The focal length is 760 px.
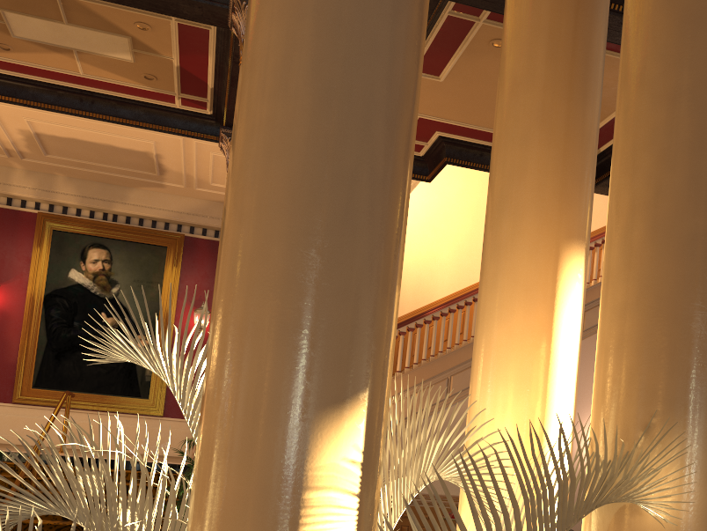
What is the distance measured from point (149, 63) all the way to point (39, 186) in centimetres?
573

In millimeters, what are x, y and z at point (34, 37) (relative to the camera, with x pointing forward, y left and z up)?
(9514, 3560, 2464)

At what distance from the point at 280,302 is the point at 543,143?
1.40 metres

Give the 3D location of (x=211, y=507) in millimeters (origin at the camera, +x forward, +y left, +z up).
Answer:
(1291, 241, -413)

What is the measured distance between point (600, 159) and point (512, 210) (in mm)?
8802

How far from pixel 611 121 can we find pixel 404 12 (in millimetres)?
8790

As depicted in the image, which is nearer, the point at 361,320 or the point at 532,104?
the point at 361,320

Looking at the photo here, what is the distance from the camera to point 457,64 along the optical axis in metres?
8.86

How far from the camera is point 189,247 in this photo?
15.1m

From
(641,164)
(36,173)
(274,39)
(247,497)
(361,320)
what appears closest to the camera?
(247,497)

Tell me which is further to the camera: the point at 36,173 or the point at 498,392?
the point at 36,173

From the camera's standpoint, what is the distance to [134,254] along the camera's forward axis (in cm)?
1491

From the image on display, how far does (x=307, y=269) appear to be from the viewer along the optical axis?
1.35m

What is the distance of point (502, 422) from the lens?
89.0 inches

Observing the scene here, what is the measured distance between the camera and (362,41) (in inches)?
57.3

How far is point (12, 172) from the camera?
569 inches

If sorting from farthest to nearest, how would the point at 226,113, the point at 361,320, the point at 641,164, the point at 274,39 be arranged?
the point at 226,113 > the point at 641,164 > the point at 274,39 > the point at 361,320

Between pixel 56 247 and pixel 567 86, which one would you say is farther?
pixel 56 247

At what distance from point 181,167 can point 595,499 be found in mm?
12596

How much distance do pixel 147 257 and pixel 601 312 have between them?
13962mm

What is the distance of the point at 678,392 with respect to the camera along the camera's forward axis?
1.46m

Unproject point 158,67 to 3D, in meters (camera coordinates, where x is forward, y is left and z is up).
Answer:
(9.84, 2.30, 2.26)

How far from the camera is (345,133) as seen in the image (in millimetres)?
1410
